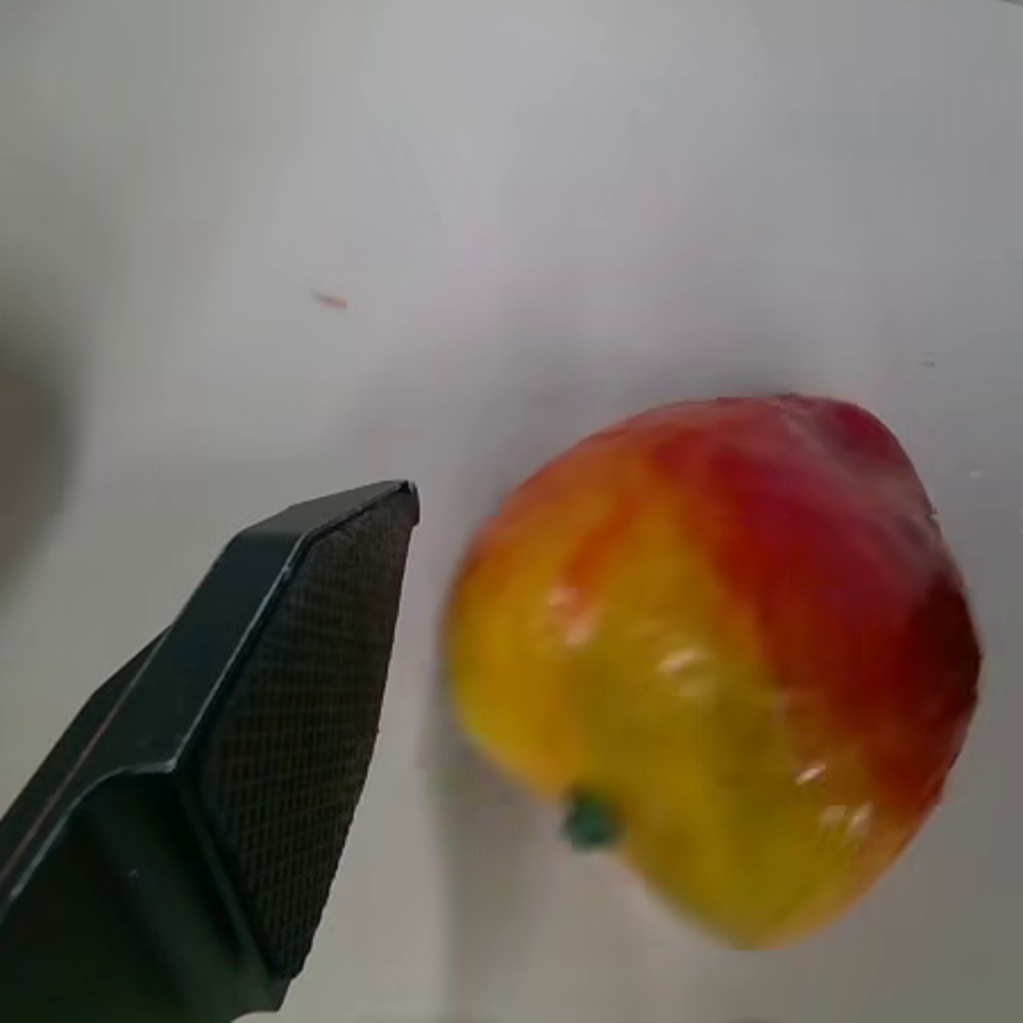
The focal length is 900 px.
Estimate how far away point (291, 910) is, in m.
0.069
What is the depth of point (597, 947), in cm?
10.0
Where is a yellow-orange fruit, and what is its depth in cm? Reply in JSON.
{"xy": [717, 656], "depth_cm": 7.8}
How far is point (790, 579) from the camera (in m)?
0.081
